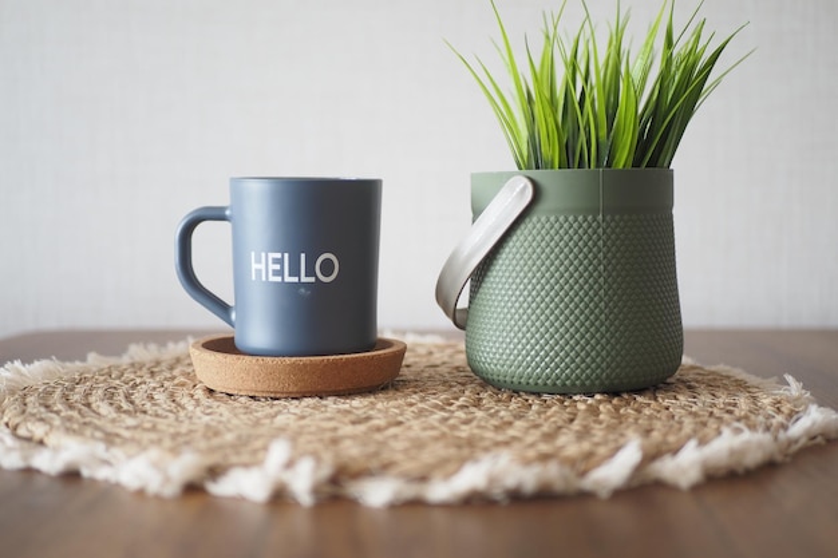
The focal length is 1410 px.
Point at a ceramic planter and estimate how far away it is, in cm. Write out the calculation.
Position in the image: (577, 284)
Endpoints: (534, 391), (631, 169)
Apparent size = √((631 - 534)² + (391 - 169)²) = 242 px
True size ≈ 13.6 cm
Distance = focal length · true size / apparent size = 1410 · 13.6 / 242 = 79.2 cm
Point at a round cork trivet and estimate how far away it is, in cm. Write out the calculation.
Position in the image: (293, 369)
Endpoints: (194, 367), (398, 369)
Apparent size = √((398 - 194)² + (369 - 367)²) = 204 px
True size ≈ 11.4 cm
Distance = focal length · true size / apparent size = 1410 · 11.4 / 204 = 78.8 cm
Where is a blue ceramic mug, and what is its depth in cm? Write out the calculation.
Position in the image: (296, 264)
Endpoints: (189, 213), (376, 304)
Apparent size = √((376 - 189)² + (304 - 213)²) = 208 px
True size ≈ 11.9 cm
Distance = focal length · true size / apparent size = 1410 · 11.9 / 208 = 80.7 cm
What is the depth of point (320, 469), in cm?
64.1
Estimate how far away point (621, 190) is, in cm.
78.6
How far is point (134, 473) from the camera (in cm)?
65.6
